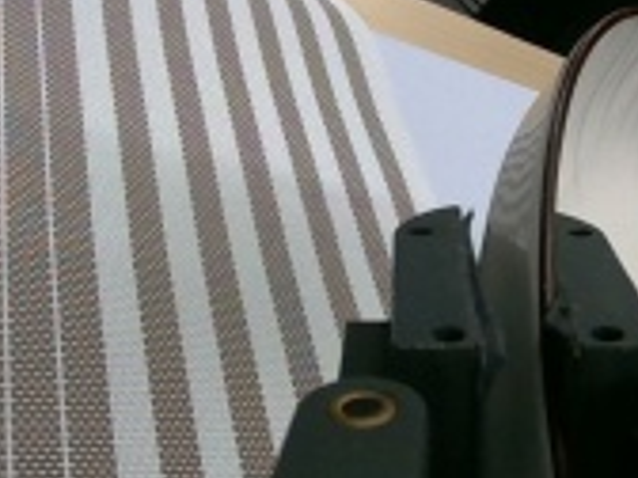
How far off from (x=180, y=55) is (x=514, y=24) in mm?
1569

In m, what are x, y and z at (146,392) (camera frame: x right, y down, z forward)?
(-0.046, 0.041, 0.231)

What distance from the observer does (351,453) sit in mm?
66

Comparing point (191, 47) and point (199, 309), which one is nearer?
point (199, 309)

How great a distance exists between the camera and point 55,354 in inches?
8.84

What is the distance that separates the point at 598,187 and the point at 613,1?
1587mm

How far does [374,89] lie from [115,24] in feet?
0.401

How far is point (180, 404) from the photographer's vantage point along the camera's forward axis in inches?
9.20

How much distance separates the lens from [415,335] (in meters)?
0.082

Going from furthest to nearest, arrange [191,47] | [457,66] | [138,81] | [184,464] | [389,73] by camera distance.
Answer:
[457,66], [389,73], [191,47], [138,81], [184,464]

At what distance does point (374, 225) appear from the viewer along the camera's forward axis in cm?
32.5

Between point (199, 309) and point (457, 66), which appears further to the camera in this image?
point (457, 66)

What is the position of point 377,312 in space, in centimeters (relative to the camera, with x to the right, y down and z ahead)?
(2.2, 2.6, 29.5)

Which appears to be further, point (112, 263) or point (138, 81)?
point (138, 81)

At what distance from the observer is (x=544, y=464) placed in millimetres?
74

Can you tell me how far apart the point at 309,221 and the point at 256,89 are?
0.222ft

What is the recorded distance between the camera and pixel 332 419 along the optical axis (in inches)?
2.77

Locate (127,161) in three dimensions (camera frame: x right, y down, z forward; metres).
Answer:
(-0.062, -0.026, 0.280)

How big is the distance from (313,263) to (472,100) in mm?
183

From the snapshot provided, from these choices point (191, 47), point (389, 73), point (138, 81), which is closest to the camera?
point (138, 81)

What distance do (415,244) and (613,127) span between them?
0.244ft

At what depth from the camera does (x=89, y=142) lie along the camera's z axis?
10.90 inches

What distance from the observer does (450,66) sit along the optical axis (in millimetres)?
445
